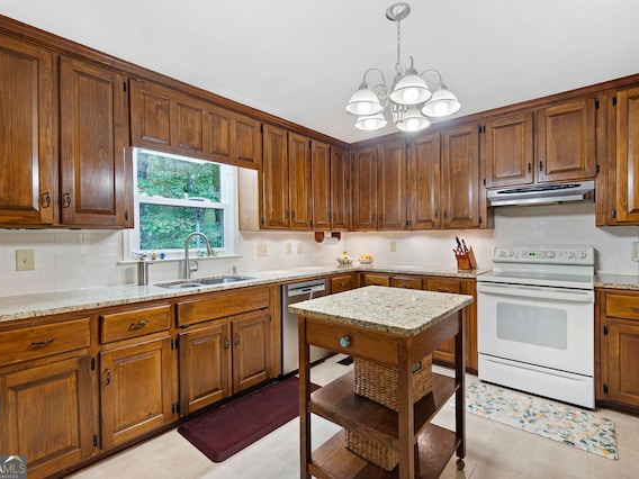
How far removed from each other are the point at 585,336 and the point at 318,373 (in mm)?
2112

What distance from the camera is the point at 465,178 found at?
132 inches

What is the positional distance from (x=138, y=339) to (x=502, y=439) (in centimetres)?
234

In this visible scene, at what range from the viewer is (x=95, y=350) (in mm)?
1825

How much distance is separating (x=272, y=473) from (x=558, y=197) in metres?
2.96

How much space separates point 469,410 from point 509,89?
8.16 feet

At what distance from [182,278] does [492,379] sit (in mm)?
2755

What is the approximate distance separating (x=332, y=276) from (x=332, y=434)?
1.54m

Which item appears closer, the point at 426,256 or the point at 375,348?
the point at 375,348

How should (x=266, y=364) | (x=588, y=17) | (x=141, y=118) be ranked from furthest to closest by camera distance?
(x=266, y=364), (x=141, y=118), (x=588, y=17)

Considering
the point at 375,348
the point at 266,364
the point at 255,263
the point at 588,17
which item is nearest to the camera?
the point at 375,348

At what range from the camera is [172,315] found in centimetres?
215

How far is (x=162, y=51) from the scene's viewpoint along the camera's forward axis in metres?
2.04

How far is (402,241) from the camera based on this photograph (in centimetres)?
419

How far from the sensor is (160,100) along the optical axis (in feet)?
7.83

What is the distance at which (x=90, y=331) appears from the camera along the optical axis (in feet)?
5.94

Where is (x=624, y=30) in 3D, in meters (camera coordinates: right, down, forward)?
(1.73, -1.18, 1.91)

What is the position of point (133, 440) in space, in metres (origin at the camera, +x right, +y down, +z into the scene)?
(-1.13, 1.22, 2.01)

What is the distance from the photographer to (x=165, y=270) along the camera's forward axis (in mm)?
2678

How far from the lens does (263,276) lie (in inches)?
120

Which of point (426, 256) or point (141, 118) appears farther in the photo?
point (426, 256)

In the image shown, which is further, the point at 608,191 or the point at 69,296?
the point at 608,191

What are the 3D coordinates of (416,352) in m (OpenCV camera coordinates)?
(0.39, 0.45, 1.35)
